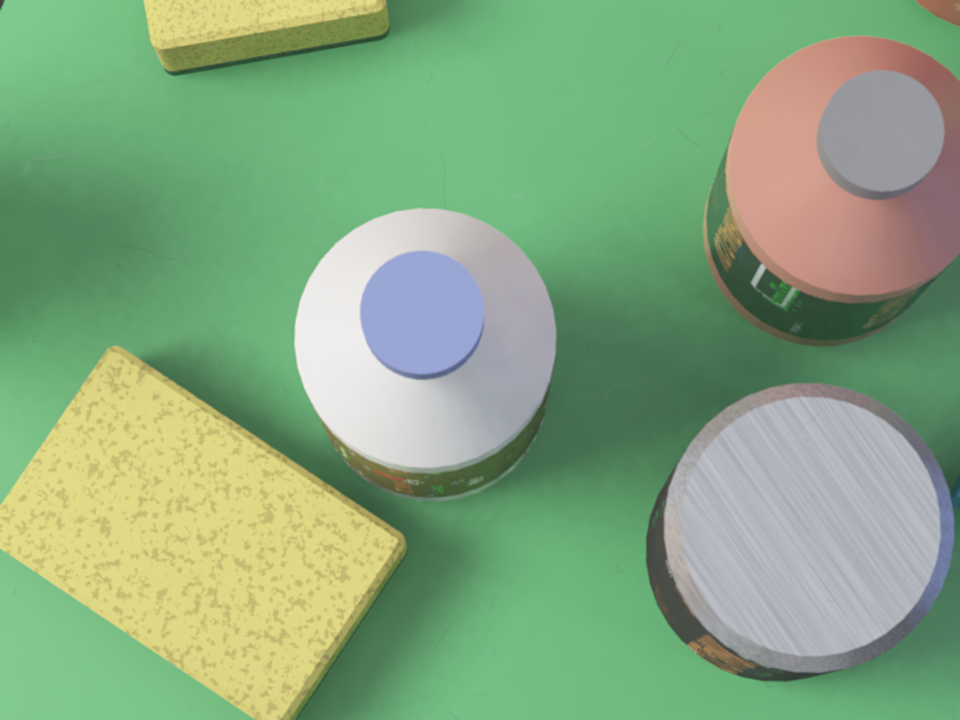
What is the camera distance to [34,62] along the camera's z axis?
0.976 metres

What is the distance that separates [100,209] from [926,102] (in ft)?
0.882

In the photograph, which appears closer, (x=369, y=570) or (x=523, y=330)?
(x=523, y=330)

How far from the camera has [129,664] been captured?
955 millimetres

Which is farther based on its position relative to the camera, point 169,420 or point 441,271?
point 169,420

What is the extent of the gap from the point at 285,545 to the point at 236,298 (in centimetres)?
8.3

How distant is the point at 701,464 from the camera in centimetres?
85.1

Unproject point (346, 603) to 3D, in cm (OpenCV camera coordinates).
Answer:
(-3.7, 6.7, 92.3)

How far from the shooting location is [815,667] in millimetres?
848

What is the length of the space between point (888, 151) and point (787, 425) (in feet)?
0.263

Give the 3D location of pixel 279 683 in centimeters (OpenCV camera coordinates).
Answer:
(-5.5, 8.9, 92.1)

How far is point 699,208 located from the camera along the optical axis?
38.20 inches

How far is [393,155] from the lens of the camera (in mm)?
972

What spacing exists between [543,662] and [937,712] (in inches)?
4.45

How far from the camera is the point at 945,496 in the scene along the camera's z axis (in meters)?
0.853

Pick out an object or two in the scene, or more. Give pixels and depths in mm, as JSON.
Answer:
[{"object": "bottle", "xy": [838, 191], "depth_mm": 833}]

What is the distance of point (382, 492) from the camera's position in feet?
3.152
